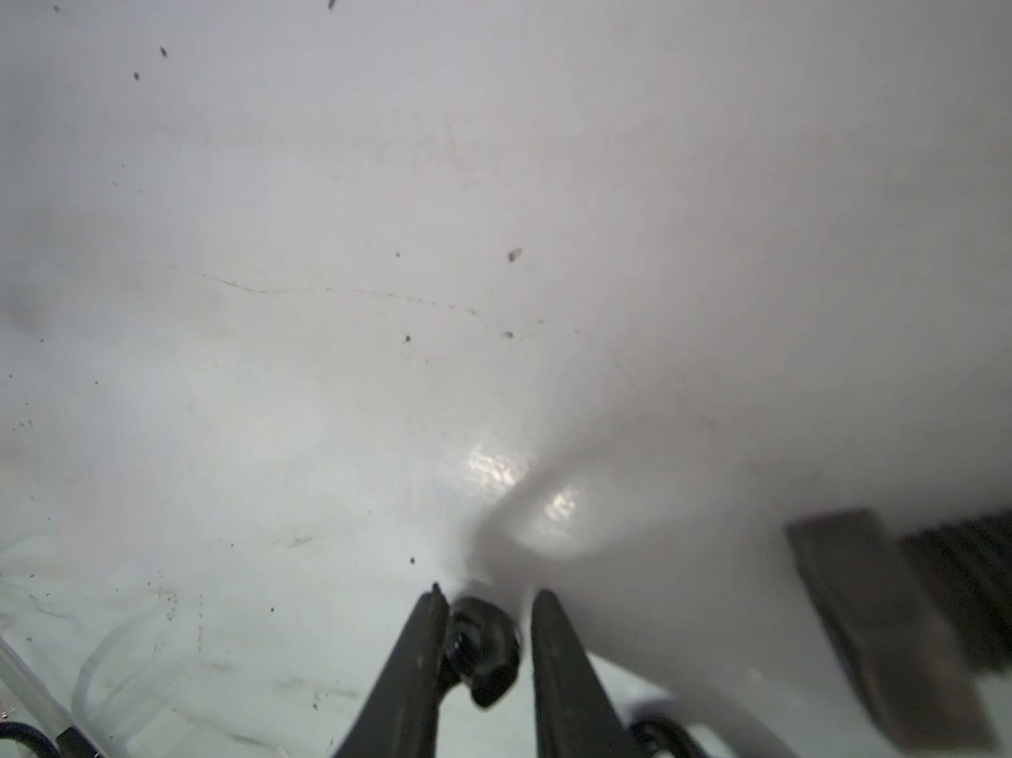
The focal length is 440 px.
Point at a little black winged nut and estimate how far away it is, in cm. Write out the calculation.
Location: (484, 650)
Edge pixels: (472, 699), (492, 604)
Apparent size = sqrt((492 - 472)^2 + (699 - 604)^2) = 97 px
Actual size ≈ 2.2 cm
Depth = focal length * actual size / apparent size = 440 * 2.2 / 97 = 10.0 cm
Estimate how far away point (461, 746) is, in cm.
12.3
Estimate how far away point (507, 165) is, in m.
0.074
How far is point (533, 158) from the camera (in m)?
0.072
